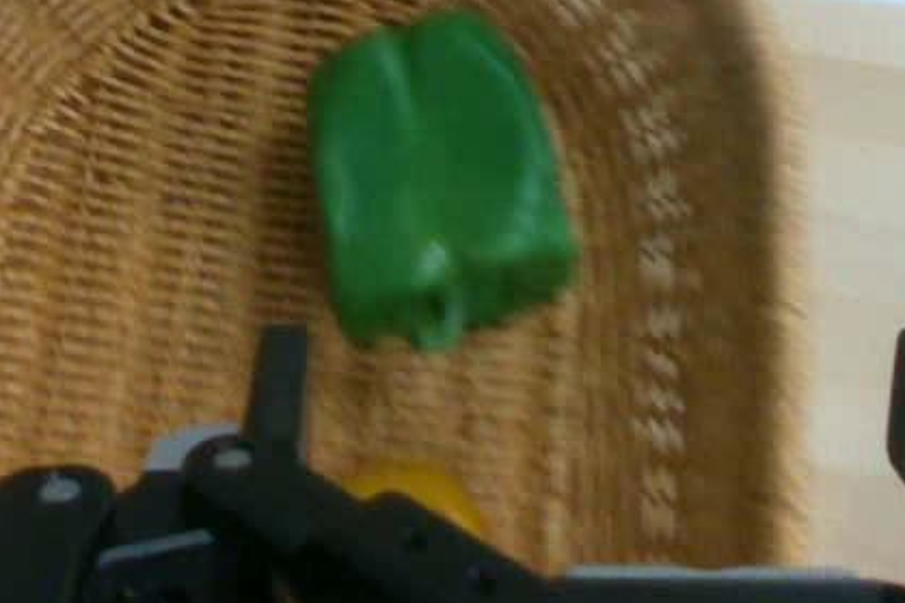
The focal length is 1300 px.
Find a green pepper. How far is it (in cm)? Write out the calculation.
Pixel: (437, 180)
Opposite edges: (395, 26), (469, 330)
Size in pixels = sqrt((469 - 395)^2 + (330 - 26)^2) = 313 px
Actual size: about 8.1 cm
Depth = focal length * actual size / size in pixels = 1300 * 8.1 / 313 = 33.6 cm
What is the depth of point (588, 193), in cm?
37.7
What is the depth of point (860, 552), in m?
0.348
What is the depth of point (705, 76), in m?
0.338
